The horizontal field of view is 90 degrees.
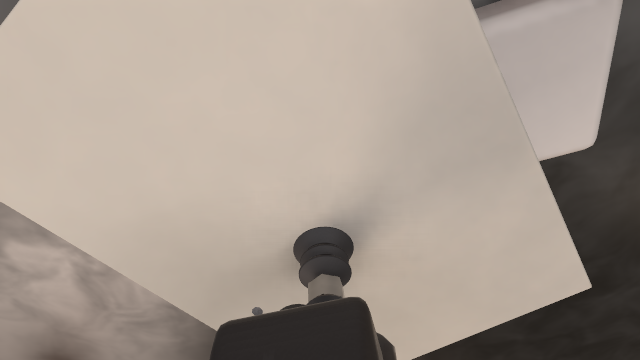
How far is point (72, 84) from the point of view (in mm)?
93

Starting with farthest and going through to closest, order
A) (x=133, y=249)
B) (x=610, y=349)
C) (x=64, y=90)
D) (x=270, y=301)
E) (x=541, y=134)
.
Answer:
1. (x=610, y=349)
2. (x=541, y=134)
3. (x=270, y=301)
4. (x=133, y=249)
5. (x=64, y=90)

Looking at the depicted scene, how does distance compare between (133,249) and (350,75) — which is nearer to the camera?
(350,75)

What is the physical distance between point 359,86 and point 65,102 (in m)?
0.087

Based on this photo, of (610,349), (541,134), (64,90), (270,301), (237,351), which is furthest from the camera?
(610,349)

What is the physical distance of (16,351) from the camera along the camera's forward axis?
0.448 meters

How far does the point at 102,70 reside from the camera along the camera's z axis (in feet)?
0.299

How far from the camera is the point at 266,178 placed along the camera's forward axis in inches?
4.44

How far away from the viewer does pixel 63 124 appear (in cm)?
9.9

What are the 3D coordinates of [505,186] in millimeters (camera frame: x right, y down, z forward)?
(68, 2, 119)

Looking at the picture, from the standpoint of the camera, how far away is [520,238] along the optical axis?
0.438 ft

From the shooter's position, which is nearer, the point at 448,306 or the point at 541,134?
the point at 448,306

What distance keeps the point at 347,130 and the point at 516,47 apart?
16.6cm

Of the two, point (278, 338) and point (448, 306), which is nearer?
point (278, 338)

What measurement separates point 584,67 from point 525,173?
156 mm

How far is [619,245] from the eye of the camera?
1.236ft

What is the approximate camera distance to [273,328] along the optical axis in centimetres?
6.1

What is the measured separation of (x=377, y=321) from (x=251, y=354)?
0.386 feet

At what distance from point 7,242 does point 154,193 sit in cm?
35.7

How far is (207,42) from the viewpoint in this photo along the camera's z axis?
0.088 metres

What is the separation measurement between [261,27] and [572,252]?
15.4 centimetres

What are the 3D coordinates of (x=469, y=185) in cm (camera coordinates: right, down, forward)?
(5.5, 0.2, 11.8)

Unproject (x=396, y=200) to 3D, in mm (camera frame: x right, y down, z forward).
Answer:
(29, 8, 120)
